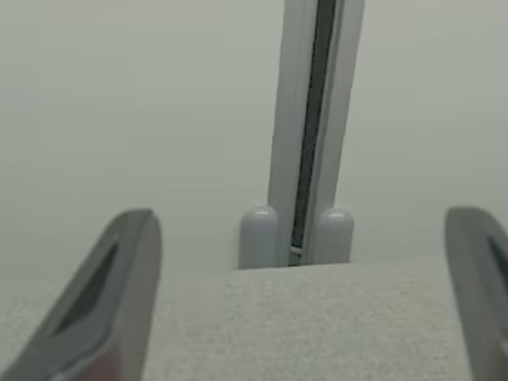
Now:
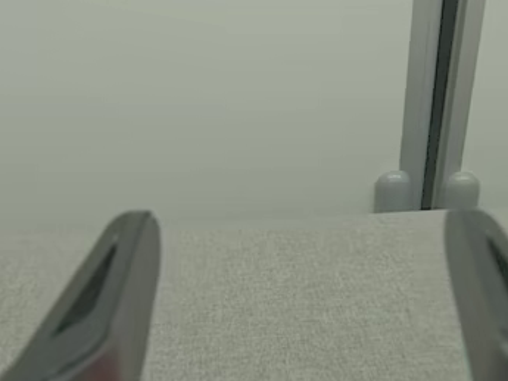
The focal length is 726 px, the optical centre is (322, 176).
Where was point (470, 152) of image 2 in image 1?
[343, 188]
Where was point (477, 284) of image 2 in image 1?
on the gripper
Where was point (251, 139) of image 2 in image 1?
[97, 168]
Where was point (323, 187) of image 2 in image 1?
[181, 223]
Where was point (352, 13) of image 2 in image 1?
[215, 33]
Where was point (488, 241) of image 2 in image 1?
on the gripper
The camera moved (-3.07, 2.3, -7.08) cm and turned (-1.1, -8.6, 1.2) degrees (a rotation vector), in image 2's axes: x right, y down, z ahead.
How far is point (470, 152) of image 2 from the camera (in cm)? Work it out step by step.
In image 1: (343, 188)
Lens distortion: small
Without the rotation = (343, 188) rotated by (1.1, 8.6, -1.2) degrees = (453, 173)
Disparity in y = 173 − 152 = 21 px
Pixels from centre = 173 − 176 = -3 px
Depth = (focal length × move down − pixels from centre × move ahead) / disparity = (726 × 2.3 − (-3) × (-7.08)) / 21 = (1669.8 − 21.24) / 21 = 1648.56 / 21 = 78.5 cm
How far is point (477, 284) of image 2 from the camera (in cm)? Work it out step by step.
In image 1: it moves with the camera, so can't triangulate
Estimated depth ≈ 9.1 cm
